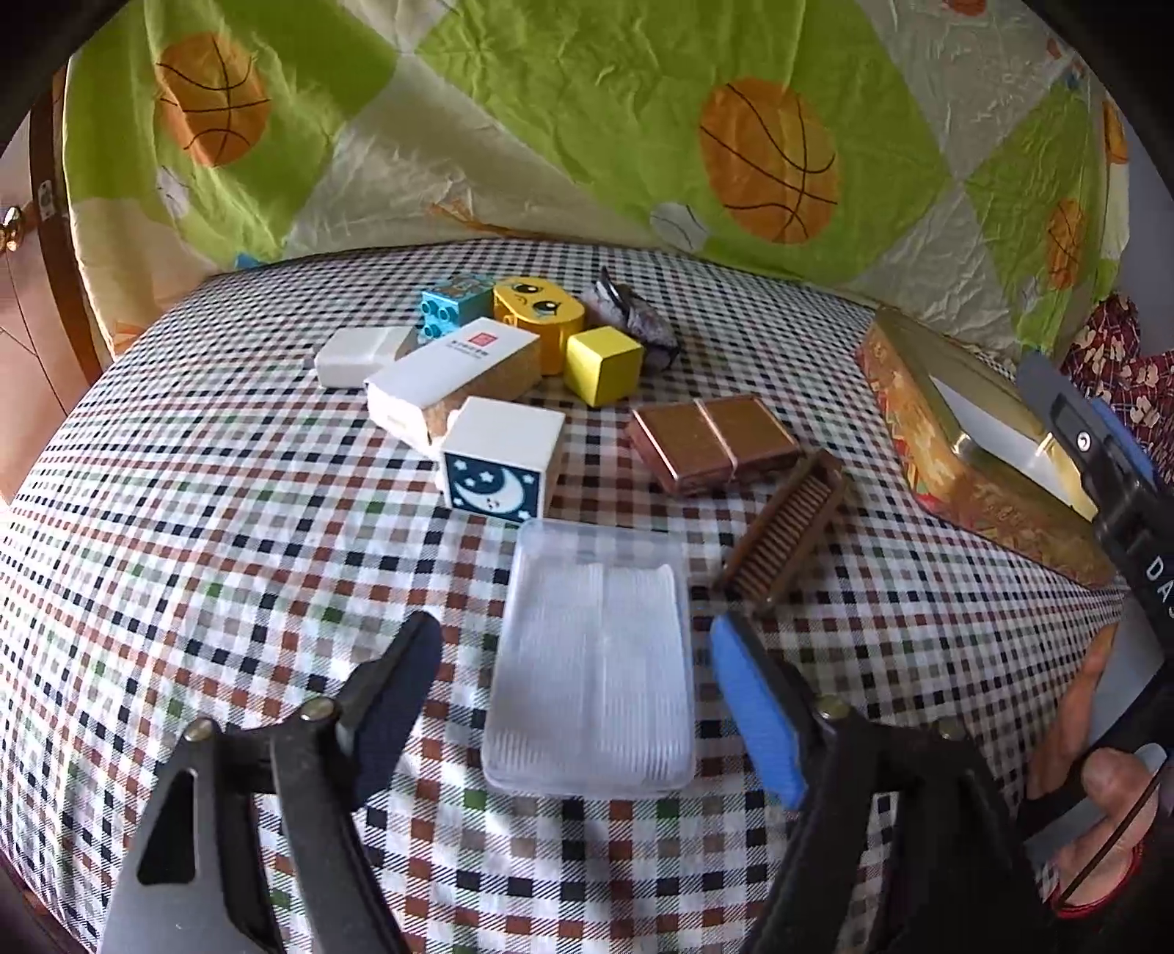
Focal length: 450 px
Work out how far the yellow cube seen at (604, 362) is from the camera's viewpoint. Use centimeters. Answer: I'd say 19.9cm.
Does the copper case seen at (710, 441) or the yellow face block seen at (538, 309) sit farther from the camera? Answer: I think the yellow face block.
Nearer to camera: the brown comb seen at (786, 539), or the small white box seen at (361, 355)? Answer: The closer one is the brown comb.
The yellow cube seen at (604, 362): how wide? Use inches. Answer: About 1.5in.
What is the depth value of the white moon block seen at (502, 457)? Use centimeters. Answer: The depth is 14.5cm.
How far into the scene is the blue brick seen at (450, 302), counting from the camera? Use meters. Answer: 0.222m.
